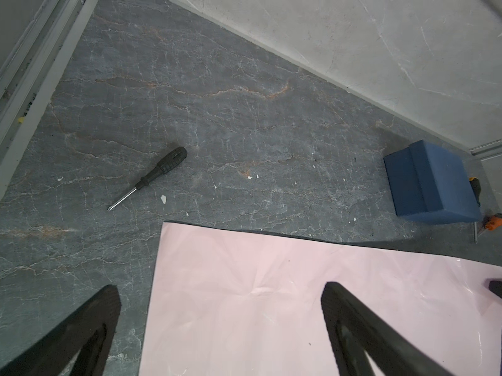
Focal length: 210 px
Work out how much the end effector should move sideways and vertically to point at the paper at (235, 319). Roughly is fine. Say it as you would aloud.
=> Right by nineteen millimetres / down by one hundred sixty-three millimetres.
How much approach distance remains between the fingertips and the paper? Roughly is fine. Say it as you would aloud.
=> Ninety-one millimetres.
